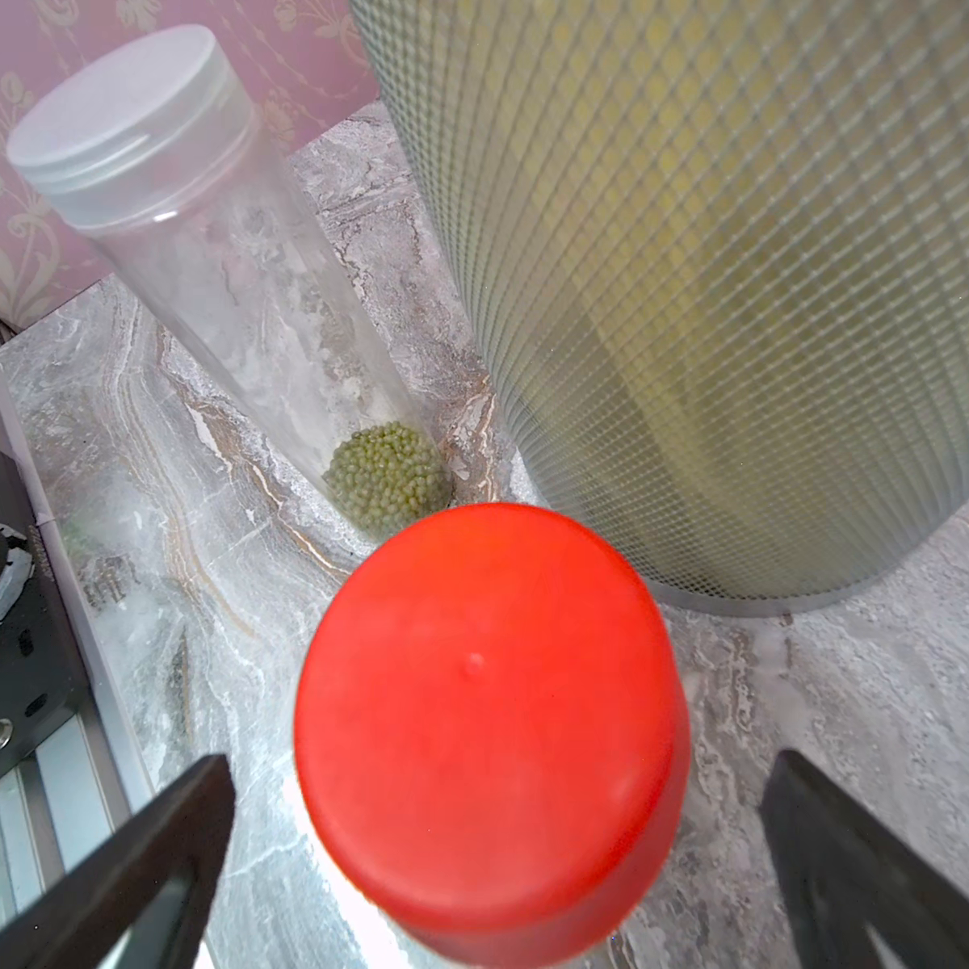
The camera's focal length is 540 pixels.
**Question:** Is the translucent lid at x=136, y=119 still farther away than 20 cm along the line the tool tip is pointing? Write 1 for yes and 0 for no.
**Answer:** 0

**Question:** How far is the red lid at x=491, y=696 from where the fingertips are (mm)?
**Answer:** 21

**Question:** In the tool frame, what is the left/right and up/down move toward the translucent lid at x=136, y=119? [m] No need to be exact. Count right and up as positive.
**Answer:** [-0.08, 0.10]

